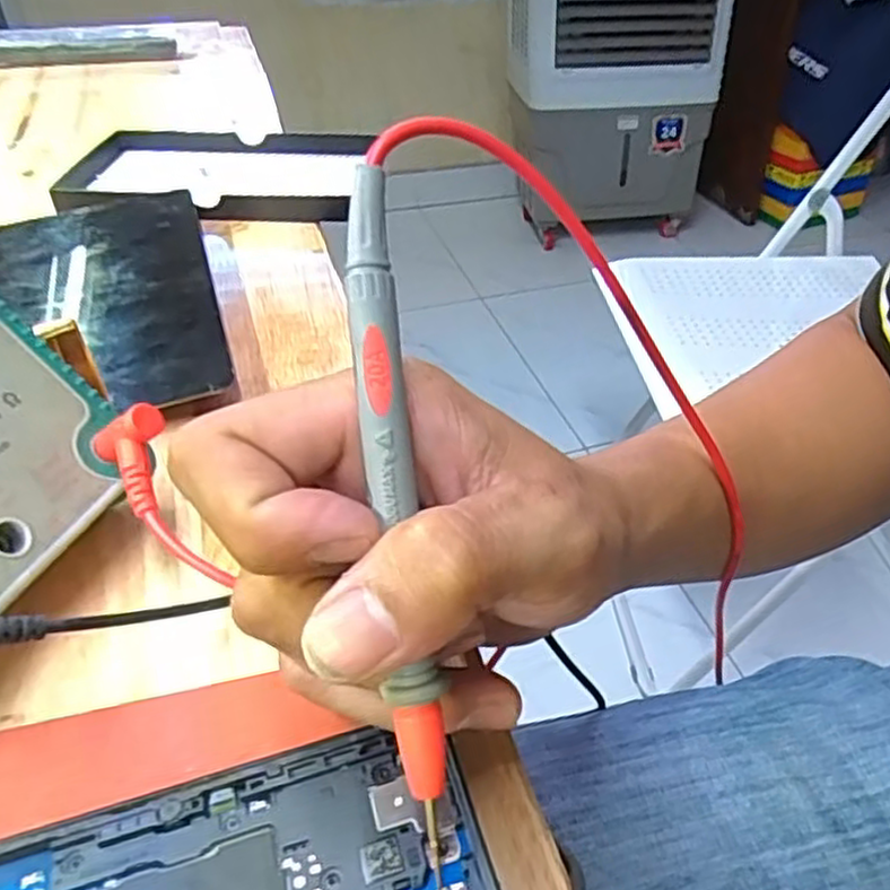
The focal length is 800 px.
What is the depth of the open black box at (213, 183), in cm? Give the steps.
Edges: (56, 181), (352, 185)
Actual size ≈ 18.2 cm
Size in pixels = sqrt((352 - 56)^2 + (185 - 181)^2) = 296 px
Depth = focal length * actual size / size in pixels = 800 * 18.2 / 296 = 49.2 cm
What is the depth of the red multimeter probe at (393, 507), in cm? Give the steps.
Edges: (370, 165), (434, 871)
Actual size ≈ 14.6 cm
Size in pixels = sqrt((434 - 370)^2 + (871 - 165)^2) = 709 px
Depth = focal length * actual size / size in pixels = 800 * 14.6 / 709 = 16.5 cm
